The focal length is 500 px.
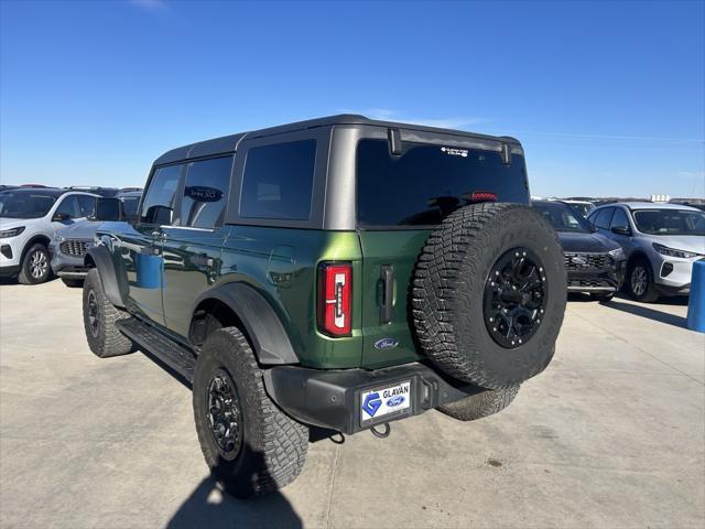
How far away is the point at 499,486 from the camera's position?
293 centimetres

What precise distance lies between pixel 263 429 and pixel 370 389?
648 millimetres

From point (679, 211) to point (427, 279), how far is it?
8.89 metres

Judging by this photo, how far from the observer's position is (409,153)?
8.77ft

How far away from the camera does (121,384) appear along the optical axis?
4.44 metres

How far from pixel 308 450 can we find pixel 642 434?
2413mm

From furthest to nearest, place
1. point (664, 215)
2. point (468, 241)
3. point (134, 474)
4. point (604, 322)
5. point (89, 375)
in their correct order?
1. point (664, 215)
2. point (604, 322)
3. point (89, 375)
4. point (134, 474)
5. point (468, 241)

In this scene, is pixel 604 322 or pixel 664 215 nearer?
pixel 604 322

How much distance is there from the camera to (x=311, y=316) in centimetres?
236

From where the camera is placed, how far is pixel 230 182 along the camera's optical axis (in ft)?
10.4

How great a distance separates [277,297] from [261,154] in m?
0.93

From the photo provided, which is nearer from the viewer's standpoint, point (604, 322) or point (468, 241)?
point (468, 241)

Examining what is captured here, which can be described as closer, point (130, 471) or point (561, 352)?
point (130, 471)

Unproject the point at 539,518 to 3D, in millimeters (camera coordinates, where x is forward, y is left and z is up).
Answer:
(2641, -985, -1339)

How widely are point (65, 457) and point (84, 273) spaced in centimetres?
578

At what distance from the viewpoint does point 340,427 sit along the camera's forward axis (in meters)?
2.29

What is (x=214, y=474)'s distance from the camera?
9.56 ft

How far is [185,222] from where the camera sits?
11.9 ft

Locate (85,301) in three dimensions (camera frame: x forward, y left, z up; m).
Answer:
(5.20, 2.77, -0.38)

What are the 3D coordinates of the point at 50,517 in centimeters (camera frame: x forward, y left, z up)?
(261, 158, -132)

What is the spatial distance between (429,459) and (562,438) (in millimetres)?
1053

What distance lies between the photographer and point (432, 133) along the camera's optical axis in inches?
110

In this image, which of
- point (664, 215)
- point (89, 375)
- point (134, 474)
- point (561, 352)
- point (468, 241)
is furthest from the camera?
point (664, 215)
